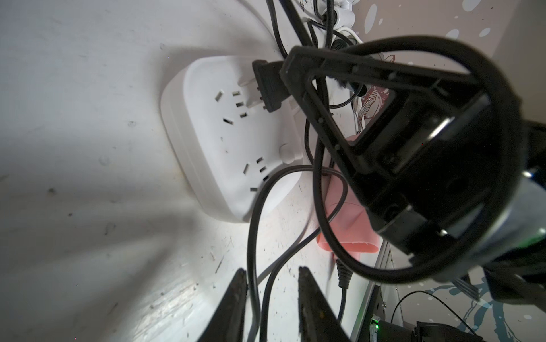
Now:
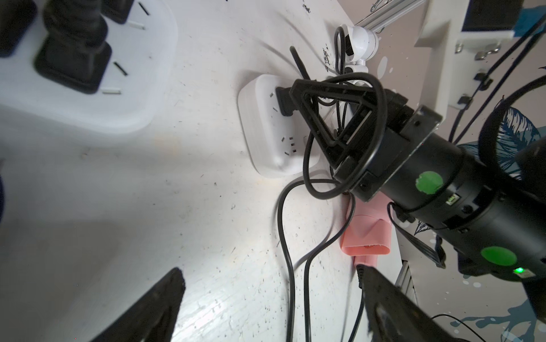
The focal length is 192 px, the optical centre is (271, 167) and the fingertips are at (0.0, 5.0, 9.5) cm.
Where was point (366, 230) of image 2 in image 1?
[350, 221]
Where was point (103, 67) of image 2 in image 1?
out of view
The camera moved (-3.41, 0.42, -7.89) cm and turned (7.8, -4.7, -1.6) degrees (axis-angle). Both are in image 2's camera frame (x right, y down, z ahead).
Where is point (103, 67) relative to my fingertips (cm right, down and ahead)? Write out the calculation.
Match in image 1: out of view, so can't triangulate
Estimated depth ~ 9.0 cm
Right of the camera ~ -8.0 cm
Down from the camera ~ -4.4 cm
Offset = (right, down, depth) - fingertips = (-8.0, -4.4, 9.0) - (0.0, 5.0, 9.5) = (-8.0, -9.4, -0.5) cm
If I closed now, would that point be between the fingertips? no
